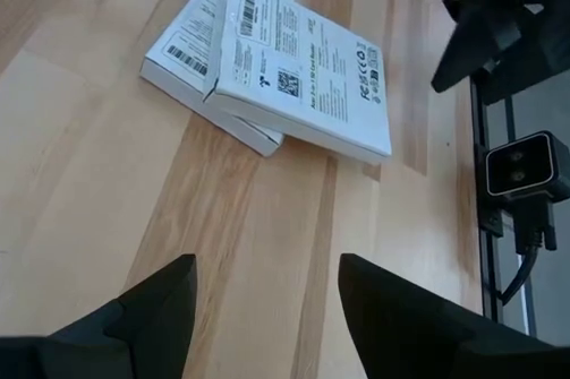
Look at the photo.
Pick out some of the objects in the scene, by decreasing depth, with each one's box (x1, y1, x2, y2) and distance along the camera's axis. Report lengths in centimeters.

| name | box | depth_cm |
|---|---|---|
| white cardboard box | [203, 0, 391, 163] | 19.9 |
| white cardboard box | [141, 0, 283, 156] | 19.0 |

